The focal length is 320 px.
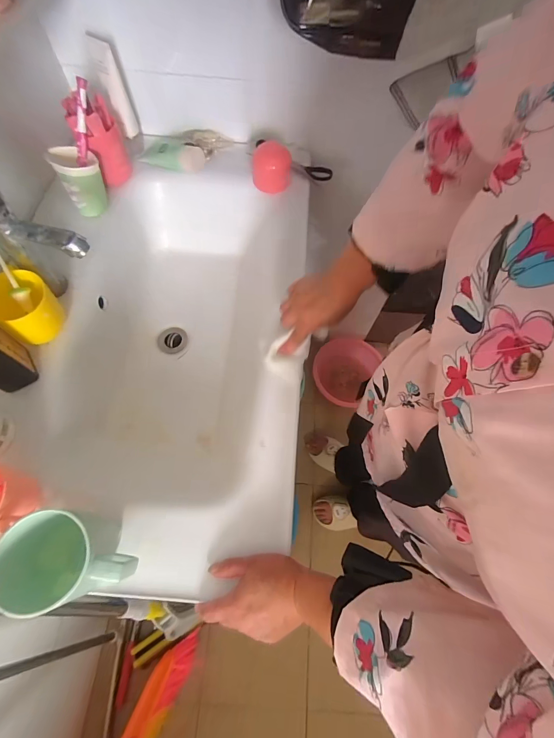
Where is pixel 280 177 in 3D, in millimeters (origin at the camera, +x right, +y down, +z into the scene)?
(7, -371, 625)

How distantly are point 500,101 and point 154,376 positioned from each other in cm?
59.2

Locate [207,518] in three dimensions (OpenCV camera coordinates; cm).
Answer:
(-8.8, 18.9, 40.8)

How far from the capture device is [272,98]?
2.083 feet

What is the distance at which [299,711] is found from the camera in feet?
3.088

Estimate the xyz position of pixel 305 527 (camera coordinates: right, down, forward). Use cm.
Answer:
(9.4, 52.6, 106.8)

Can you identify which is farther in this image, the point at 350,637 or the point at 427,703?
the point at 350,637

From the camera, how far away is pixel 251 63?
0.578 m

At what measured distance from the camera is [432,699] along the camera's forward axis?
0.648 feet

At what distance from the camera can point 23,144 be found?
20.14 inches

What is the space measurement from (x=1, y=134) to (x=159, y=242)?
0.957 feet

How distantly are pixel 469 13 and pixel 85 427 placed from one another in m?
0.739

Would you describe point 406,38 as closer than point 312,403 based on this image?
Yes

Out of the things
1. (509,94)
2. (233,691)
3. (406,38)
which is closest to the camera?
(509,94)

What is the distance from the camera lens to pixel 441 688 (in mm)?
199

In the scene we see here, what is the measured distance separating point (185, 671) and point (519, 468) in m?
1.150

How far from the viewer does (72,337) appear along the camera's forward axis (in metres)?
0.542

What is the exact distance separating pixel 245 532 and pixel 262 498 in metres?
0.046

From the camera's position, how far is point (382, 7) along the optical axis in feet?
1.373

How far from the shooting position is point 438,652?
0.711 ft

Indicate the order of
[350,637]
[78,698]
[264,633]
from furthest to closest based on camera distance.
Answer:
[78,698] > [264,633] > [350,637]

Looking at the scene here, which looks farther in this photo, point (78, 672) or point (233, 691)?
point (233, 691)

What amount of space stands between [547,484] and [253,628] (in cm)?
32.6
